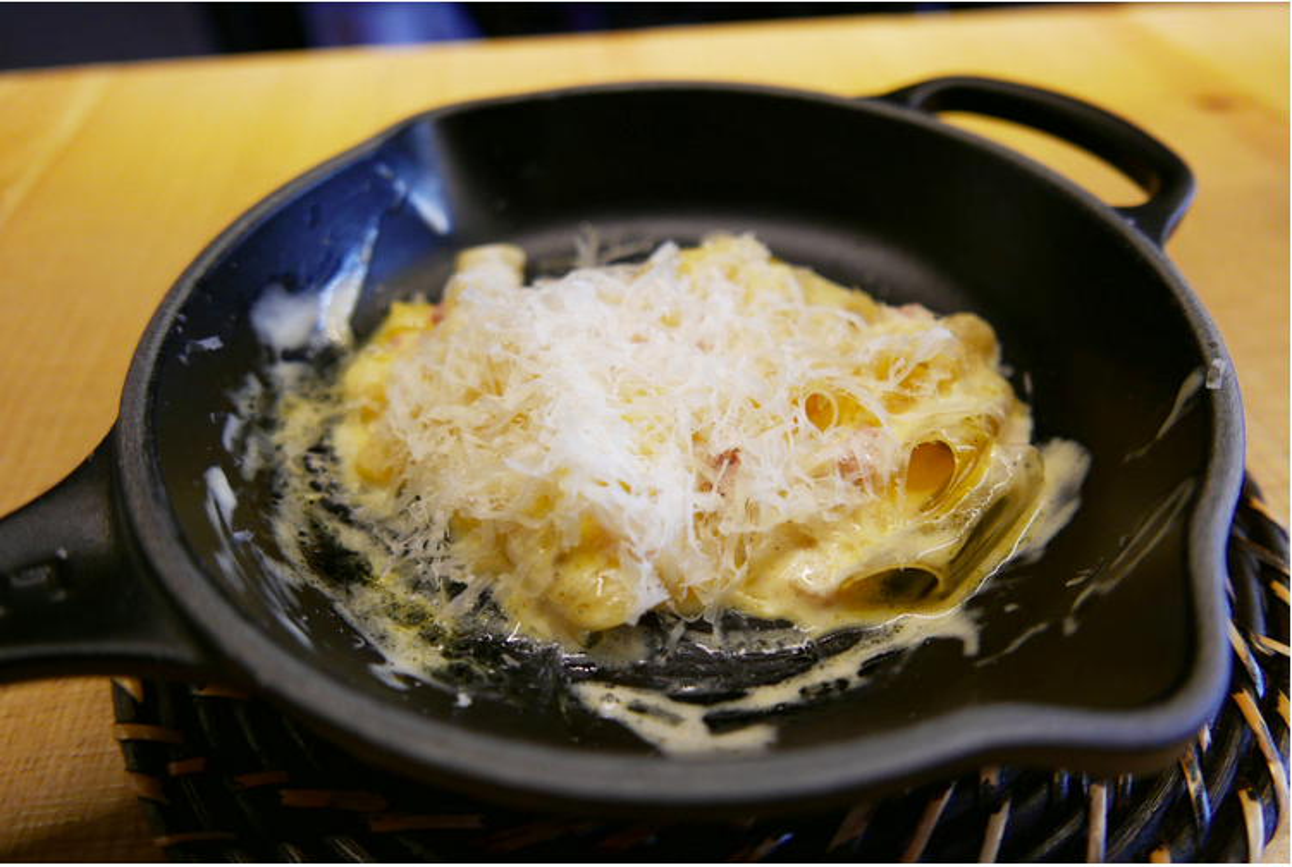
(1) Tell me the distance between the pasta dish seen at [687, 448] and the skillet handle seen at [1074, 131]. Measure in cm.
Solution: 12.4
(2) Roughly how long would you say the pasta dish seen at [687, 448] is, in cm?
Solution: 13.4
